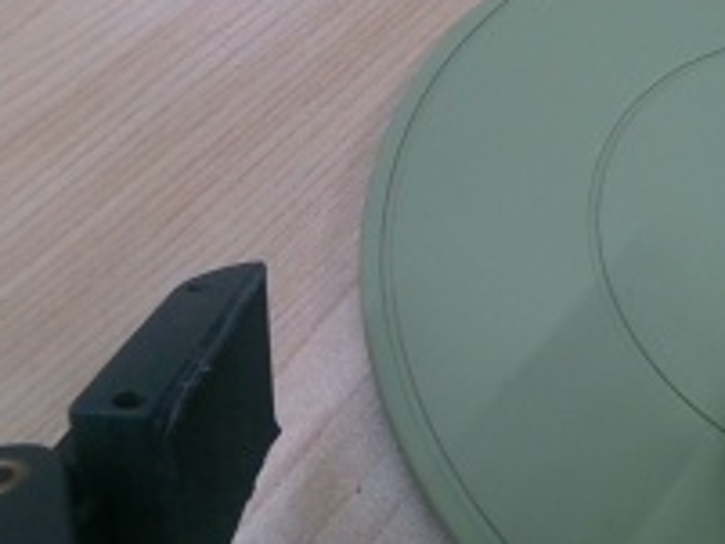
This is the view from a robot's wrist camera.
Input: Estimate the distance from the camera to the surface at (174,527).
Output: around 7.0 cm
Input: Let me know the depth of the surface at (394,380).
Output: around 12.6 cm
Input: Quick one: depth of the surface at (308,293)?
Output: around 14.4 cm
Input: How far would I have to move to get from the surface at (553,16) to the surface at (394,380) in a straight line?
Output: around 8.0 cm
Input: Could you estimate how far the surface at (456,480) is from the camera?
Output: around 11.8 cm
